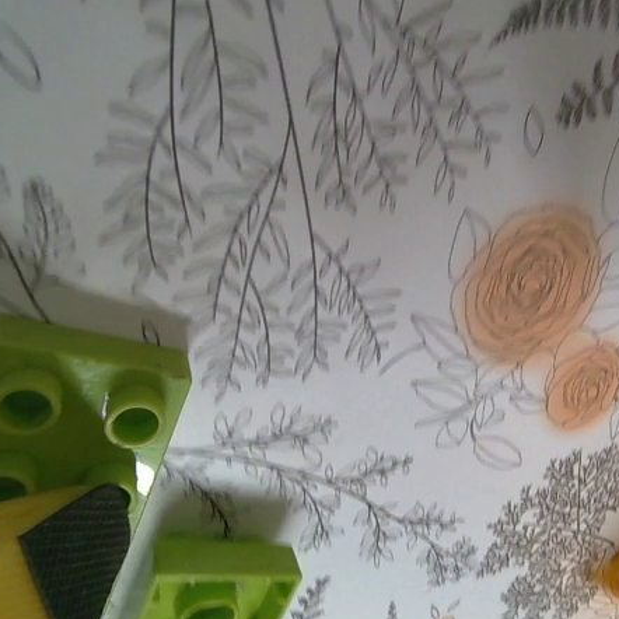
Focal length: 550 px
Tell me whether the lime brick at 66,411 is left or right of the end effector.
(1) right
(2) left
2
